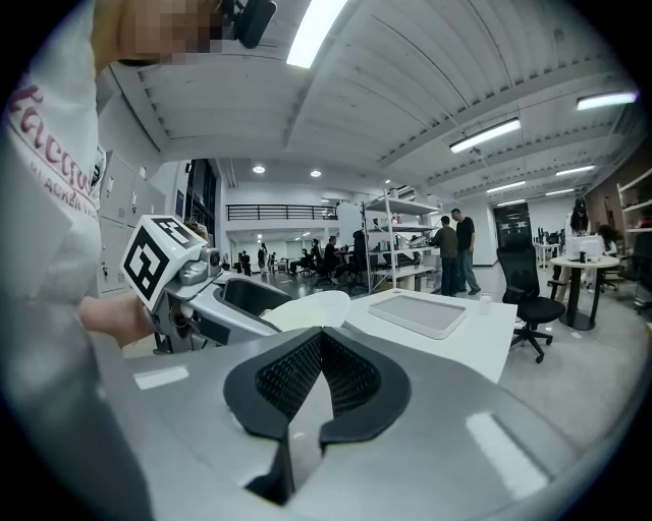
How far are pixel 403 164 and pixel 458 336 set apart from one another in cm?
311.7

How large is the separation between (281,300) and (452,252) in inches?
114.09

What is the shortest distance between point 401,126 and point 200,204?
4425 mm

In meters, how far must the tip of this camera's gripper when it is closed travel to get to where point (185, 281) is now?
0.123

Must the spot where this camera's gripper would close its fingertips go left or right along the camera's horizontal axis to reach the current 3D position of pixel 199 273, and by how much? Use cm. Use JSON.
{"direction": "left", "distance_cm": 11.6}

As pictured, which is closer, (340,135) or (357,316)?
(357,316)

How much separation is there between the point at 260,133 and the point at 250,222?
167.69 inches

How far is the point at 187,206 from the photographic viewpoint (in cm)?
252.1

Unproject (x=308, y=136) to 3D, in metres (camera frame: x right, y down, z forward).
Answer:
(-0.258, -1.588, 1.720)

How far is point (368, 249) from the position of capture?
225.5 centimetres

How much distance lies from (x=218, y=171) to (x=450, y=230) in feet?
21.705

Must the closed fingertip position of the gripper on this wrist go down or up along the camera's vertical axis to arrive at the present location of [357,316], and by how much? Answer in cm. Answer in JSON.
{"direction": "down", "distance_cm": 18.7}

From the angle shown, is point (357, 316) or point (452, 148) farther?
point (452, 148)

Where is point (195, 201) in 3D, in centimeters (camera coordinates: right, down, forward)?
(-308.6, -128.3, 281.4)

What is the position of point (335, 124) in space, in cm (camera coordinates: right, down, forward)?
(9.6, -161.1, 152.8)

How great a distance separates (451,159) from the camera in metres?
2.106

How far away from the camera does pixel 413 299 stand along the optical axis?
24.67 inches

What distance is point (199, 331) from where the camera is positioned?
10.0 cm

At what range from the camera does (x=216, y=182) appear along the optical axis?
14.923 feet

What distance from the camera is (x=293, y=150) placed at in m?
1.736

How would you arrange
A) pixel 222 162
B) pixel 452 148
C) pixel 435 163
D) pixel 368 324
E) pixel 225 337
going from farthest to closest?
pixel 222 162 → pixel 435 163 → pixel 452 148 → pixel 368 324 → pixel 225 337

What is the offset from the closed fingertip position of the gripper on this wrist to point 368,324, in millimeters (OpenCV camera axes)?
(151, 185, 404)

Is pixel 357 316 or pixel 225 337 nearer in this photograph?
pixel 225 337

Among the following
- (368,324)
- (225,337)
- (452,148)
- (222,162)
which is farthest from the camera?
(222,162)

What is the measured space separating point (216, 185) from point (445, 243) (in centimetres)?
683.7

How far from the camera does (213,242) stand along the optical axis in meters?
4.573

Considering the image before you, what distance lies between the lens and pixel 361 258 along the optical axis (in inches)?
95.31
